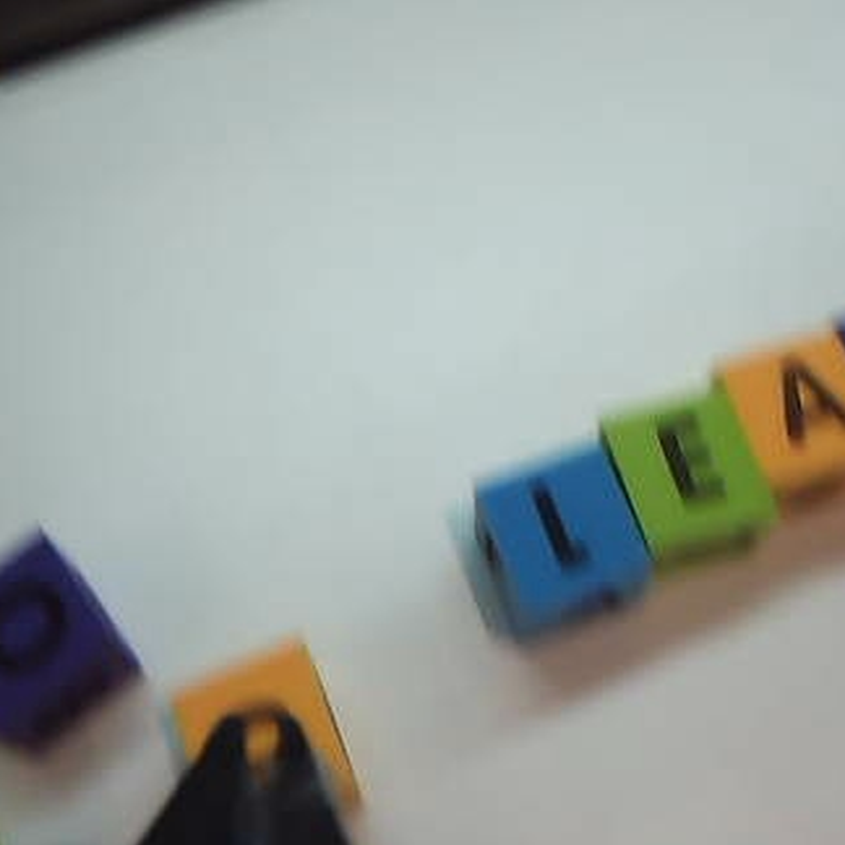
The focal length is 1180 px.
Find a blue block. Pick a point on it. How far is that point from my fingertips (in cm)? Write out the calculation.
Where the fingertips would meet: pixel (258, 767), depth ≈ 9.5 cm
Blue block: pixel (556, 530), depth ≈ 43.0 cm
Forward = object depth - fingertip depth = 43.0 - 9.5 = 33.5 cm
Right of the fingertips ≈ 7.5 cm
Down from the fingertips ≈ 4.9 cm
Distance = √(forward² + right² + down²) = √(33.5² + 7.5² + 4.9²) = 34.7 cm
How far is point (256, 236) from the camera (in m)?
0.56
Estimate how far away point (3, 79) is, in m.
0.61
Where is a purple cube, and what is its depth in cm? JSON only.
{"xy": [29, 642], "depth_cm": 42.3}
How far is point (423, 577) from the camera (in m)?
0.48
